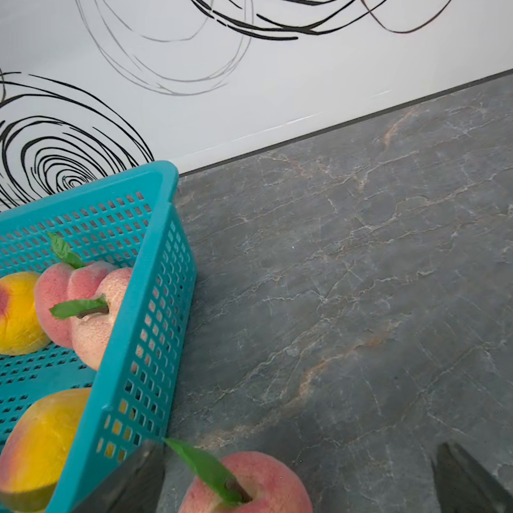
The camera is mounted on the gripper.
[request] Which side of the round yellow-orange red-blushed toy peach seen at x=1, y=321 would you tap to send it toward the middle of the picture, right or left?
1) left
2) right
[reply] 1
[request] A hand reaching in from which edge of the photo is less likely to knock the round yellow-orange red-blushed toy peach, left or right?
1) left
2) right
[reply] 2
